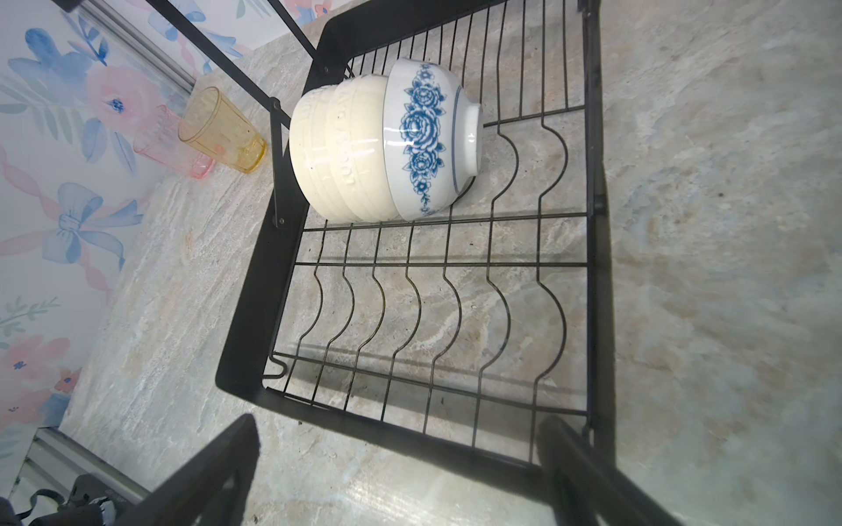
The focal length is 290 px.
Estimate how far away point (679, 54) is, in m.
0.239
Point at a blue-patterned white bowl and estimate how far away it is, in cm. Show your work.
Location: (431, 117)
Endpoints: (383, 139), (480, 139)
Size in pixels = 480 - 383 = 97 px
Actual size ≈ 6.9 cm
Depth = focal length * actual size / size in pixels = 290 * 6.9 / 97 = 20.6 cm
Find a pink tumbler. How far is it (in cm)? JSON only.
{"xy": [188, 163], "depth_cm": 49.7}
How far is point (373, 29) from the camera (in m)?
0.358
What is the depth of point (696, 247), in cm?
19.7
